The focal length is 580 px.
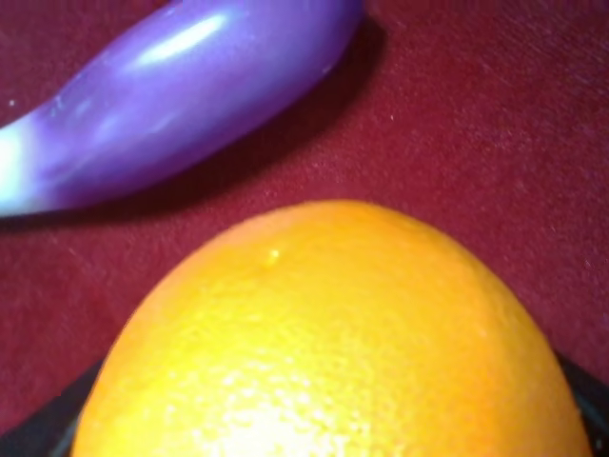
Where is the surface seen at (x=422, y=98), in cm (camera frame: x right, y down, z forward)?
(4.3, -4.9, 21.8)

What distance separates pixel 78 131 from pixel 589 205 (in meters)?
0.179

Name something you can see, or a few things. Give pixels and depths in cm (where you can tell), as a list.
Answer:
- orange (333,344)
- purple eggplant (182,95): 18.4 cm

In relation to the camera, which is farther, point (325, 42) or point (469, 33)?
point (469, 33)

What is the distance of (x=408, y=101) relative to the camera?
218 millimetres

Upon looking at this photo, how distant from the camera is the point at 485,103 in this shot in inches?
8.46

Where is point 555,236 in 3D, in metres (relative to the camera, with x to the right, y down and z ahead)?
(0.090, 0.003, 0.212)

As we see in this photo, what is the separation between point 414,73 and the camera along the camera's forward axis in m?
0.218

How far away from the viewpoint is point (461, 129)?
0.709 feet

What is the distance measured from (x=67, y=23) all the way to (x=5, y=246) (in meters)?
0.095

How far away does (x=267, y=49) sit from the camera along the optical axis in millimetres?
183

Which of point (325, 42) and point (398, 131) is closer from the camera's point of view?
point (325, 42)

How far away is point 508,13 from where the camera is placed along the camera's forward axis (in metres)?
0.213

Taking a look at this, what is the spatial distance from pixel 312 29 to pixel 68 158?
91mm

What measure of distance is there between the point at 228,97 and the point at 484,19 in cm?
10.1

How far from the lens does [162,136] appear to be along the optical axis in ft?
0.621

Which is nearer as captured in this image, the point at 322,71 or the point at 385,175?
the point at 322,71

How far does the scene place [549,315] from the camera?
21.3cm
